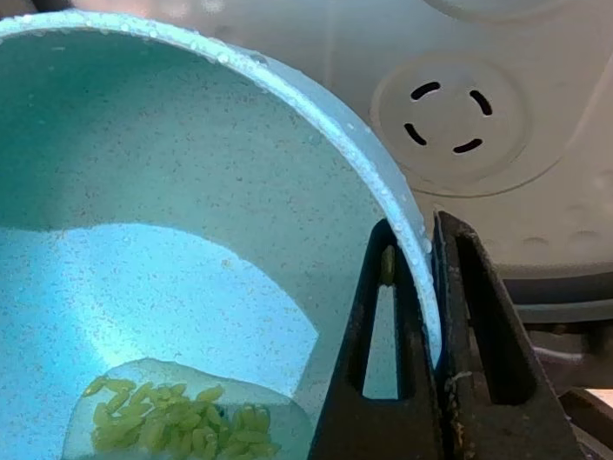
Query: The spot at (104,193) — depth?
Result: about 16.3 centimeters
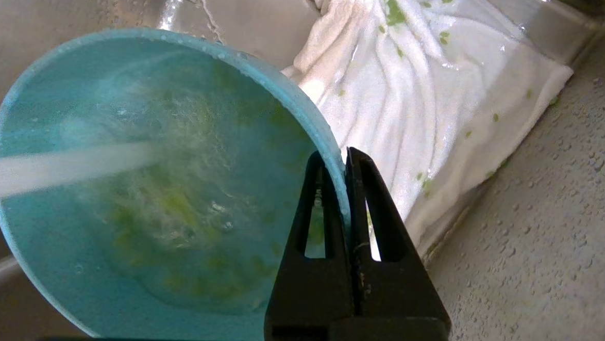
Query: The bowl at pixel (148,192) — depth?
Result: about 15.5 centimeters
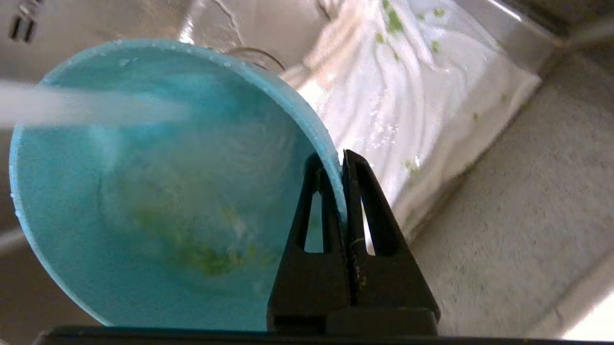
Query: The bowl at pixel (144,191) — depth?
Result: about 15.9 centimeters
